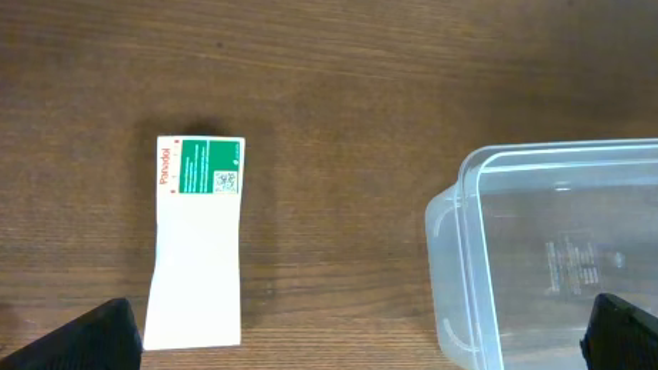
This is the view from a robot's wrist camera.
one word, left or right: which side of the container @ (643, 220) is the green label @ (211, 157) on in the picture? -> left
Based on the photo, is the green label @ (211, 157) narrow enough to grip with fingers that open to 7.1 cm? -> yes
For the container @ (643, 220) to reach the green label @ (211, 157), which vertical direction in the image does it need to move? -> up
